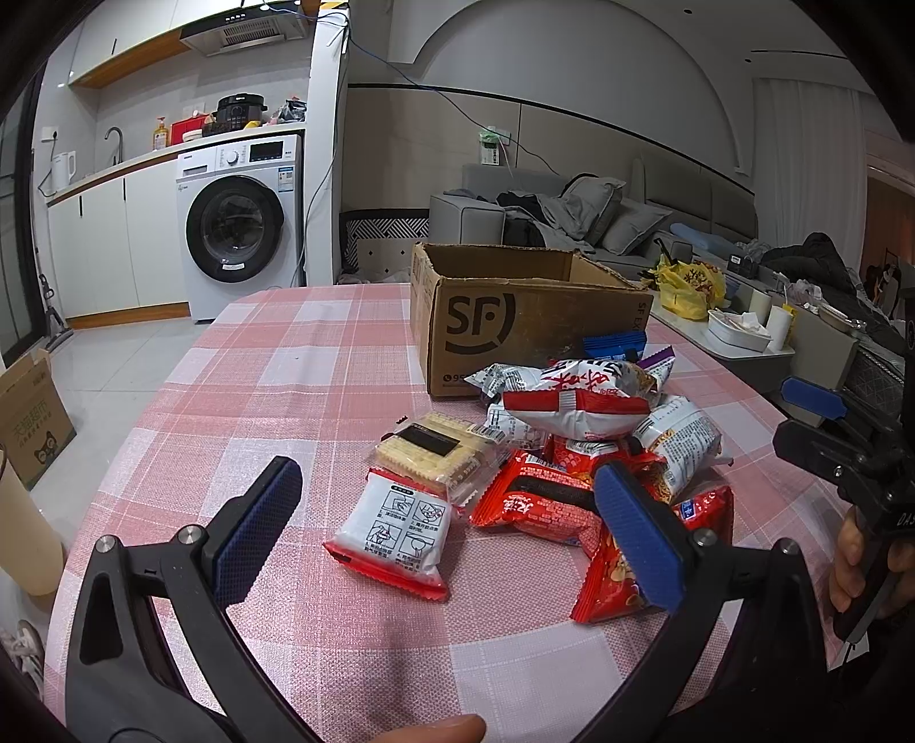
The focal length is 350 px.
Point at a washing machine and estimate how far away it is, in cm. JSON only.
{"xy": [241, 223], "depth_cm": 169.1}
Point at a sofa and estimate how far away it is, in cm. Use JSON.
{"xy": [469, 221], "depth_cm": 172.6}
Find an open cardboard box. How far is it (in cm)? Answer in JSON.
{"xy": [515, 320], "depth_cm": 32.2}
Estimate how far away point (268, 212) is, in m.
1.634
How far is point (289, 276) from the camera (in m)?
1.894
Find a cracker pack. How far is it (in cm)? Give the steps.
Pixel: (435, 452)
Endpoints: (395, 428), (495, 476)
Apparent span = √((495 − 395)² + (476 − 428)²) = 111 px
Physical span ≈ 8.6 cm
Distance = focal length × physical span ÷ apparent span = 350 × 8.6 ÷ 111 = 27.1 cm
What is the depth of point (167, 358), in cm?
144.8
